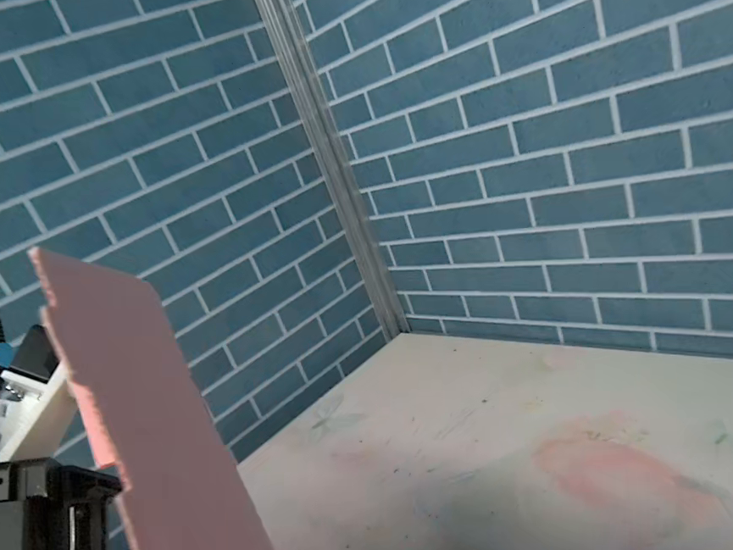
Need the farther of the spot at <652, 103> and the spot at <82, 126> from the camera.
the spot at <82, 126>
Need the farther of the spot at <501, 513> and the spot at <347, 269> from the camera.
the spot at <347, 269>
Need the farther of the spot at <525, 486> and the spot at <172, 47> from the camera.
the spot at <172, 47>
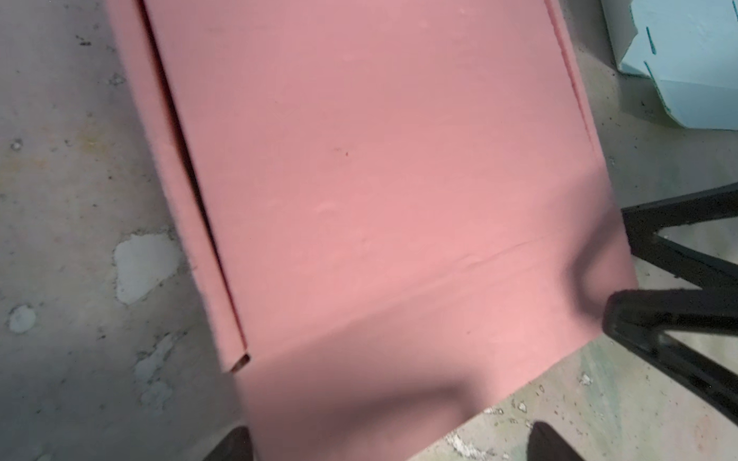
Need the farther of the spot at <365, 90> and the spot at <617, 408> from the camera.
the spot at <617, 408>
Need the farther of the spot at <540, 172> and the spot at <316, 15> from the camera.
the spot at <540, 172>
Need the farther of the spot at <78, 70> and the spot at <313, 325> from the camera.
the spot at <78, 70>
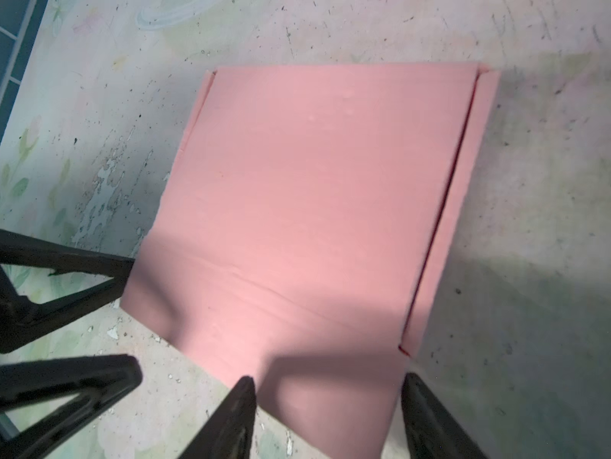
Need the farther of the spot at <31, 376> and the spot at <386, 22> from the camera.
the spot at <386, 22>
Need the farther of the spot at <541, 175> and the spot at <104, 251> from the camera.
the spot at <104, 251>
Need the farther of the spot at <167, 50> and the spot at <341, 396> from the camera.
the spot at <167, 50>
